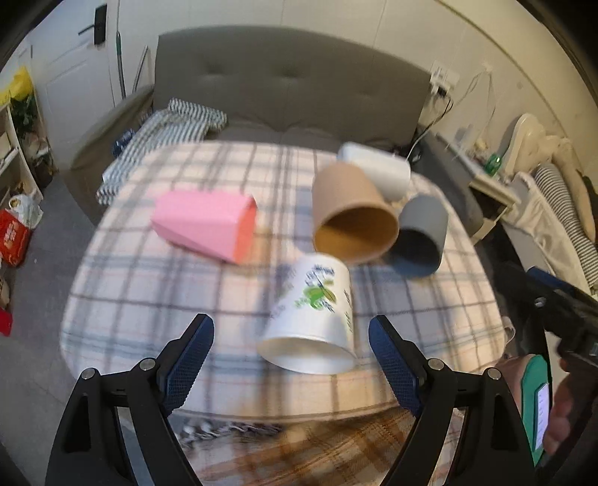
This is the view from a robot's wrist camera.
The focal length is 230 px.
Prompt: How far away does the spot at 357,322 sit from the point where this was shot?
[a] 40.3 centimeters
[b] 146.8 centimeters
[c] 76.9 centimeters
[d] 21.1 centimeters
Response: [d] 21.1 centimeters

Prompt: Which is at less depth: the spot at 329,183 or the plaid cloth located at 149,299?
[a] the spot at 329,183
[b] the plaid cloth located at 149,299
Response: [b] the plaid cloth located at 149,299

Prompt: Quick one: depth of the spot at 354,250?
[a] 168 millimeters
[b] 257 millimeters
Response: [b] 257 millimeters

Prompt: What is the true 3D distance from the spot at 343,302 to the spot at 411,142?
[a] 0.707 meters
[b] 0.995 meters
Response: [b] 0.995 meters

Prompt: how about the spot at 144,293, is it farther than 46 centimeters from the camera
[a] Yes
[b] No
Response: [b] No

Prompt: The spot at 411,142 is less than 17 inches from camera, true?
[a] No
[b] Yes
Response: [a] No

